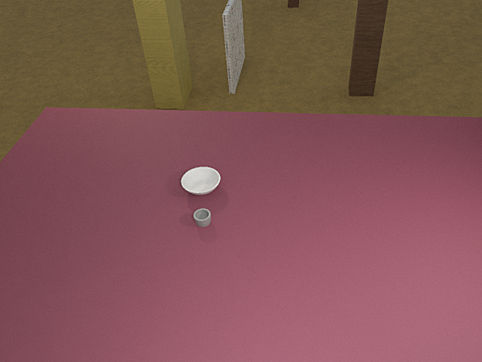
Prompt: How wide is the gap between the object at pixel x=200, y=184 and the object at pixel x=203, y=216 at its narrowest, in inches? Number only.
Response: 1.7

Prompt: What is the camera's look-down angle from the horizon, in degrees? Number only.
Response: 42

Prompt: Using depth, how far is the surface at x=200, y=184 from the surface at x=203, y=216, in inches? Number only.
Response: 3.8

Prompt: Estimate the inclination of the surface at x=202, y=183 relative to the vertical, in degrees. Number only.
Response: 89

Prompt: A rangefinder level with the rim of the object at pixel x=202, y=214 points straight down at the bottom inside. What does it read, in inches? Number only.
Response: 0.6

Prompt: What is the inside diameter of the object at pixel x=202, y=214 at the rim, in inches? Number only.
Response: 1.0

